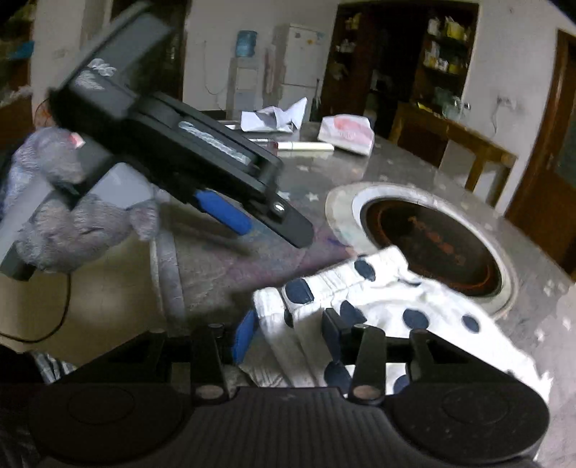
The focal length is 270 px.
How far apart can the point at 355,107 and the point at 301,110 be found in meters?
3.215

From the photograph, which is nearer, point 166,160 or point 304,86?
point 166,160

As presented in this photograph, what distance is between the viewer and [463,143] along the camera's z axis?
48.90 inches

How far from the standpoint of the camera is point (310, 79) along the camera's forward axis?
307.3 centimetres

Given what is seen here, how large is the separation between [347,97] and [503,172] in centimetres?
243.5

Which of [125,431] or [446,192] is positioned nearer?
[125,431]

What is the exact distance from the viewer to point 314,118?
140.75 inches

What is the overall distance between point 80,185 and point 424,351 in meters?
0.175

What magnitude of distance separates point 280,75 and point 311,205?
3261mm

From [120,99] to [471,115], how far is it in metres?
2.555

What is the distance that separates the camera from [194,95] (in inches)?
118.49

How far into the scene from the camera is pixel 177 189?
194mm

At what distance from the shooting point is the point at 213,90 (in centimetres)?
304.9

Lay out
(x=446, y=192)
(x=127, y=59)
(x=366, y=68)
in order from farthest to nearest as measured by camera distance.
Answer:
(x=366, y=68) > (x=446, y=192) > (x=127, y=59)

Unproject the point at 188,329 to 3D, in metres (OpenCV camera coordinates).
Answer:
(-0.073, 0.058, 0.181)

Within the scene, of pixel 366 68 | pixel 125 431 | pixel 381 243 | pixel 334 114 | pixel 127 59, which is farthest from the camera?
pixel 334 114

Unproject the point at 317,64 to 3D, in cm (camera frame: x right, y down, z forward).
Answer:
(40.3, -253.7, 301.0)

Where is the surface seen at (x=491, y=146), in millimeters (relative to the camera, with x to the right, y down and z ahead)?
(1155, -588, 1110)

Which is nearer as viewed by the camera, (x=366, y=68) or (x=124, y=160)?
(x=124, y=160)

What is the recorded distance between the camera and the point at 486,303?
0.821 feet

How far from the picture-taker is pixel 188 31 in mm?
2396

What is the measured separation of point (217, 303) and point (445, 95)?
8.791ft

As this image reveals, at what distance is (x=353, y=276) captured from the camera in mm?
176
